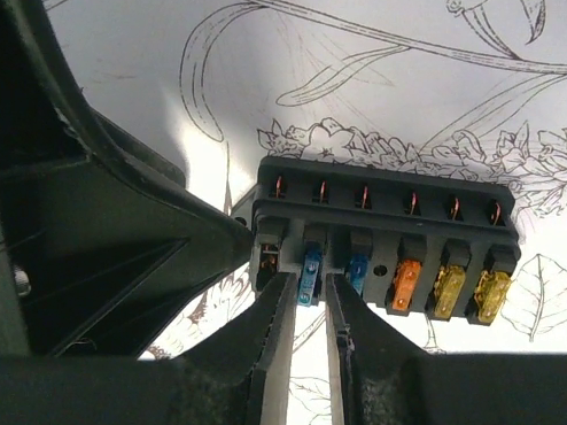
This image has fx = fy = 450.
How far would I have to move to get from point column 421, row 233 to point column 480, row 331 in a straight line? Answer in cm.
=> roughly 8.4 cm
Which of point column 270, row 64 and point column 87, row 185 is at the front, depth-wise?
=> The nearer one is point column 87, row 185.
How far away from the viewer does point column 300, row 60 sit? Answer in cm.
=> The depth is 15.0 cm.
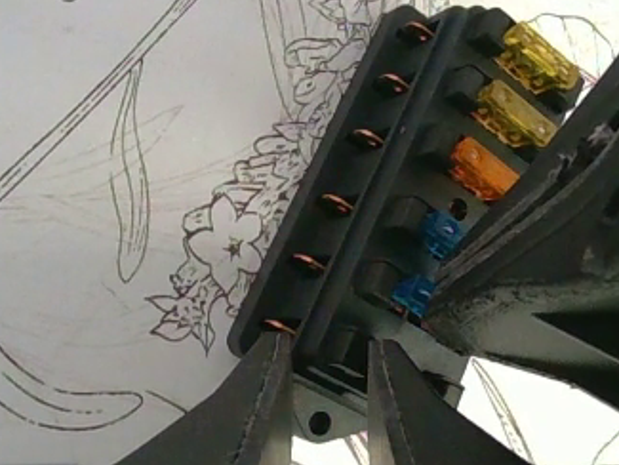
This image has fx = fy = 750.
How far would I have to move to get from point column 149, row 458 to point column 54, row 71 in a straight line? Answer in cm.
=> roughly 9.8 cm
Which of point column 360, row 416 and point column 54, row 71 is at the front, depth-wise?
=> The nearer one is point column 360, row 416.
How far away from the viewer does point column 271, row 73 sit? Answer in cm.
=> The depth is 17.5 cm.
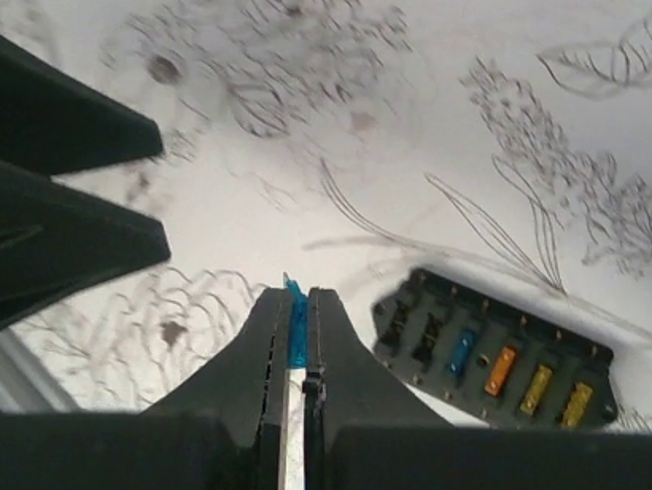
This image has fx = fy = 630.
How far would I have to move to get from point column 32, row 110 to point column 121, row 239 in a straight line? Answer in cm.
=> roughly 6.7 cm
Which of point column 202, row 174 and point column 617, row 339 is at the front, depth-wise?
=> The nearer one is point column 617, row 339.
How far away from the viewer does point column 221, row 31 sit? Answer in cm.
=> The depth is 35.7 cm.
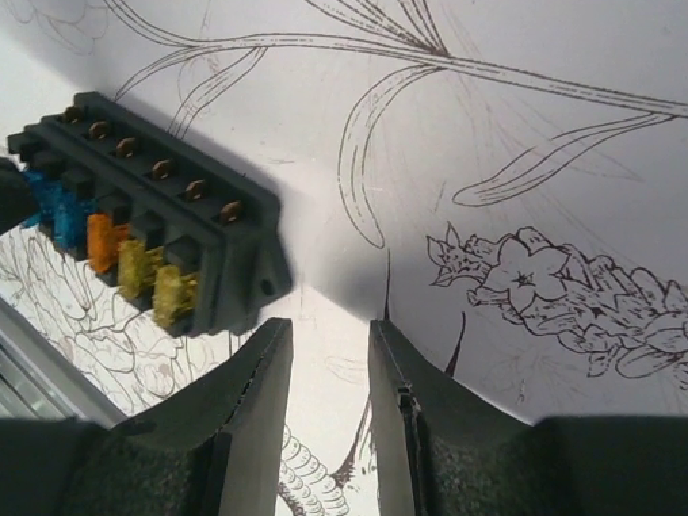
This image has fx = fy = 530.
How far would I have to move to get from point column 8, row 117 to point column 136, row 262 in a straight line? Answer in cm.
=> roughly 13.1 cm
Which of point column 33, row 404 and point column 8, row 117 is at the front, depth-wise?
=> The nearer one is point column 8, row 117.
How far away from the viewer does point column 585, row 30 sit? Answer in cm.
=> The depth is 10.3 cm.
